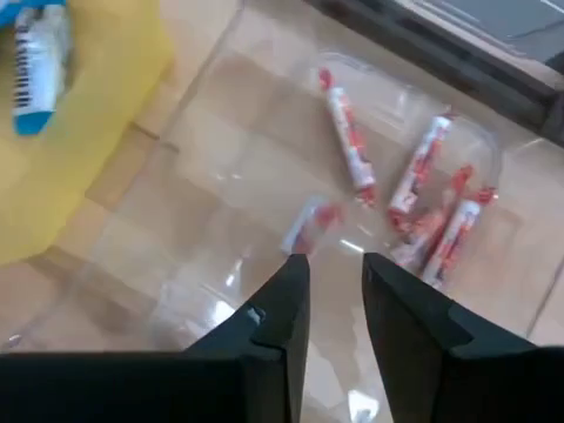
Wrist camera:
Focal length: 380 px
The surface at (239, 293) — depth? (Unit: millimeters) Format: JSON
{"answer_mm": 236}
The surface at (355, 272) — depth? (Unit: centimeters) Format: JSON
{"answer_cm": 22.9}
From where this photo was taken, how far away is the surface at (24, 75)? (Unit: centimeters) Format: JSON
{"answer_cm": 24.6}
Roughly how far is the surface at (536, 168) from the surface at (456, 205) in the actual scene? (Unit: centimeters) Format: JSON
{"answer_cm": 6.0}
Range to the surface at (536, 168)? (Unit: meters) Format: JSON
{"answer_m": 0.225}
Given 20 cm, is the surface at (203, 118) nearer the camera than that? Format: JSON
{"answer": false}
